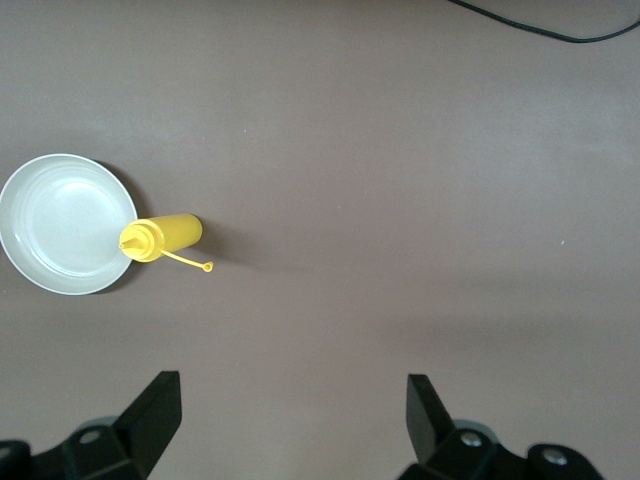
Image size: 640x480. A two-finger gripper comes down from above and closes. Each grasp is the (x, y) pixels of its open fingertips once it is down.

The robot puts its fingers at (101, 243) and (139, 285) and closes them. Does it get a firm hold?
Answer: No

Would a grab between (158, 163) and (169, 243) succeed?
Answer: No

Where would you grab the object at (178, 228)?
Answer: [[146, 271], [150, 207]]

